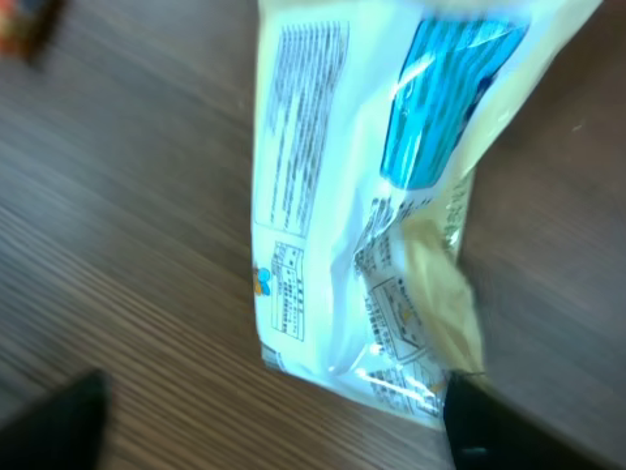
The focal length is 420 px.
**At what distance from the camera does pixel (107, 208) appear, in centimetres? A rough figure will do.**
24cm

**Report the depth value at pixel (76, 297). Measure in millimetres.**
261mm

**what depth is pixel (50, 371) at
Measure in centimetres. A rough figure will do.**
29cm

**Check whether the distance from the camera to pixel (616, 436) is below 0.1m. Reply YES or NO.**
NO

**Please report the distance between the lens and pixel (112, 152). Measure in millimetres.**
227mm

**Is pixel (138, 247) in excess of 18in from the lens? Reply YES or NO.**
NO

